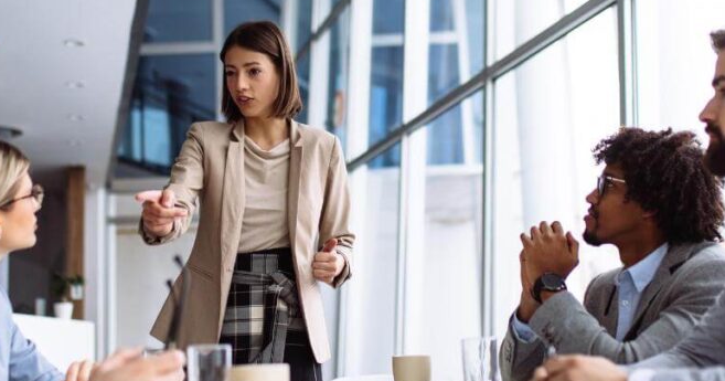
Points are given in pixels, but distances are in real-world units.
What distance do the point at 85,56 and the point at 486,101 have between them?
3.00 m

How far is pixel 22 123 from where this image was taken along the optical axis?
8.80 meters

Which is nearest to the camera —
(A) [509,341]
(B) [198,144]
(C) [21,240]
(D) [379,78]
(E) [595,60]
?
(C) [21,240]

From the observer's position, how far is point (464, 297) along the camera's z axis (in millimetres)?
6062

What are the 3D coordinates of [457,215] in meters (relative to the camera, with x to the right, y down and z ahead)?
(0.58, 0.15, 6.17)

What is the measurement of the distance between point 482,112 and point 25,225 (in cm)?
359

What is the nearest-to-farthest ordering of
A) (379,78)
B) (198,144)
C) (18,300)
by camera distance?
1. (198,144)
2. (379,78)
3. (18,300)

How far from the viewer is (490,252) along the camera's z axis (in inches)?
203

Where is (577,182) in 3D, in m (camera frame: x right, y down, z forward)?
(0.90, -0.03, 4.27)

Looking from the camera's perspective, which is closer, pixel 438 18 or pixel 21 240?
pixel 21 240

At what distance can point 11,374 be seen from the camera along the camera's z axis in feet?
6.24

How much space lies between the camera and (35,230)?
1970 millimetres

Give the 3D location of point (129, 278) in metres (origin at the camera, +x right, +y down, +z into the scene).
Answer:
(-2.69, 1.02, 11.61)

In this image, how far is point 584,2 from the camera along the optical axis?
4.13 m

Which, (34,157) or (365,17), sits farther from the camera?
(34,157)

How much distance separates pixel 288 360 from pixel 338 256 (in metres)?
0.31

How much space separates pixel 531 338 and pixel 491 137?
2.97 metres

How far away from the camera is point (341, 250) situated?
8.80ft

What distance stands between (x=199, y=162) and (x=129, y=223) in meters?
9.09

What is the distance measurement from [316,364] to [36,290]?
27.7ft

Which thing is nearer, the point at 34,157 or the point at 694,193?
the point at 694,193

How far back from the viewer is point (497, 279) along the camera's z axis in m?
5.11

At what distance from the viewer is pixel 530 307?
88.1 inches
